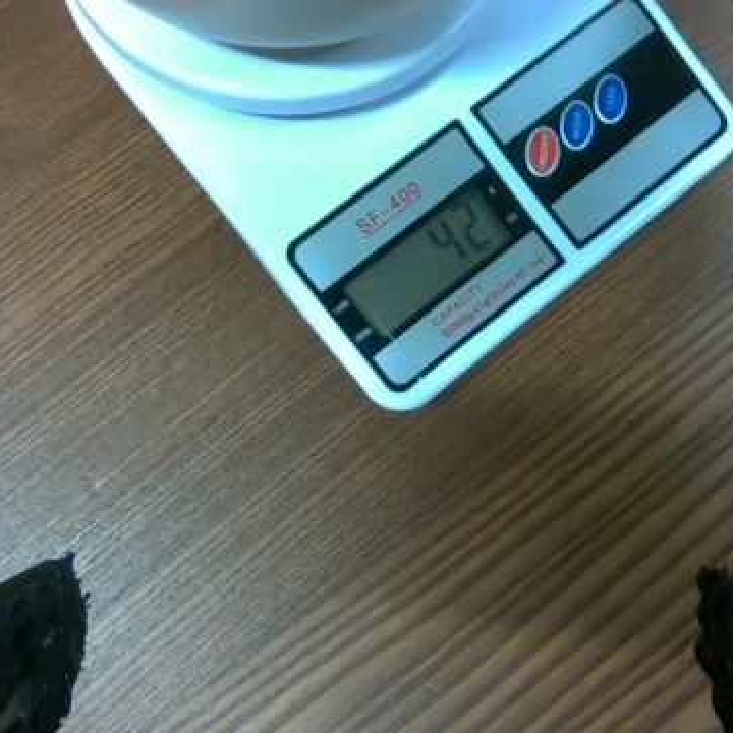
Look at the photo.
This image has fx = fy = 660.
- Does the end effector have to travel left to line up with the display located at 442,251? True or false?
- false
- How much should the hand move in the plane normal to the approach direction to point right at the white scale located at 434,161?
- right 0.9 cm, up 4.0 cm
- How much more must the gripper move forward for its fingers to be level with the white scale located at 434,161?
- 13.8 cm
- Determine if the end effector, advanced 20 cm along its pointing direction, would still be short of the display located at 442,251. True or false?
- false
